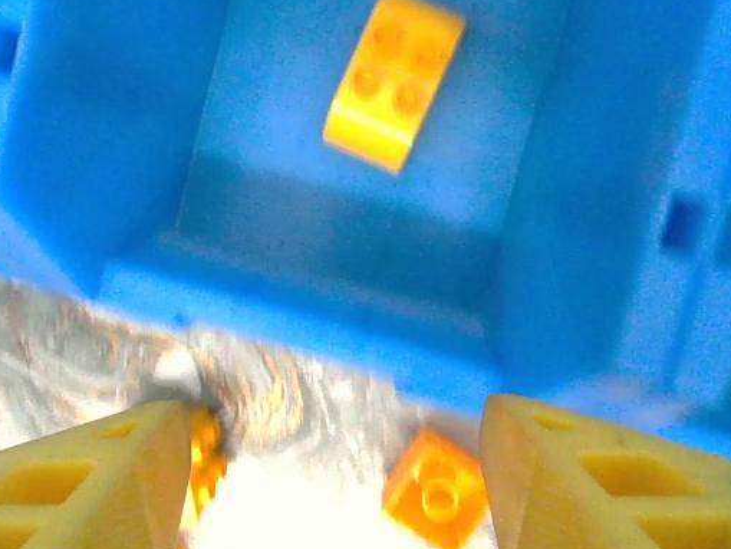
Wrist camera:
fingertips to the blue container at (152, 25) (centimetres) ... 13.0
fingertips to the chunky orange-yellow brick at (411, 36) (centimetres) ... 14.4
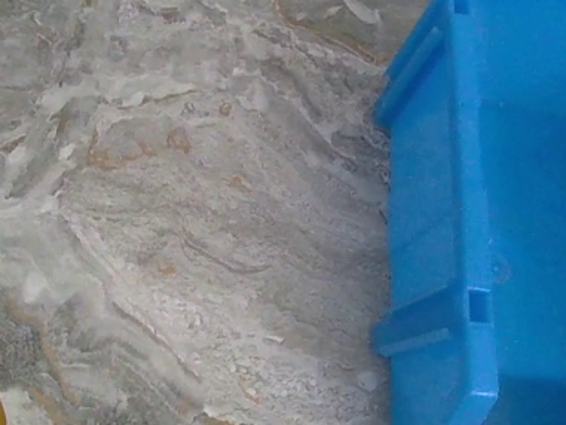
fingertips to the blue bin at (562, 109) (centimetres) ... 34.5
